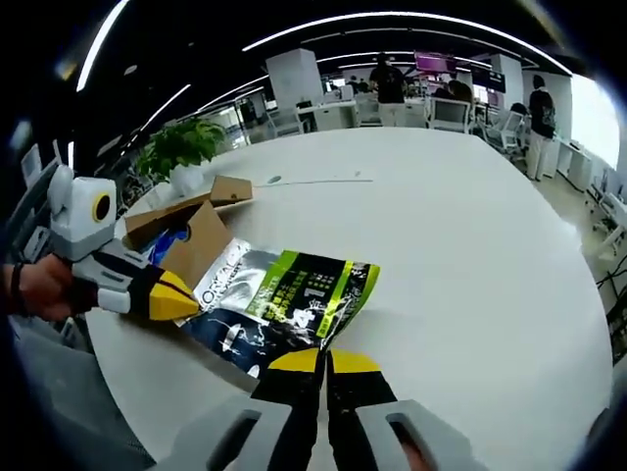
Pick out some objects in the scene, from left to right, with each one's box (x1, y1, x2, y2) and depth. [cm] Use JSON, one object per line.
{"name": "open cardboard box", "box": [122, 176, 253, 288], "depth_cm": 22.7}
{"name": "green potted plant", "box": [136, 118, 225, 196], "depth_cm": 53.3}
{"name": "blue plastic package", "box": [148, 228, 188, 265], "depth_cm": 28.4}
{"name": "white office chair", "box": [267, 109, 304, 138], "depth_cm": 278.4}
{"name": "white office chair", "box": [355, 93, 382, 128], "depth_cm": 233.6}
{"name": "white desk", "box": [405, 98, 426, 128], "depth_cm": 204.3}
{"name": "white office chair", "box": [427, 98, 470, 133], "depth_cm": 161.6}

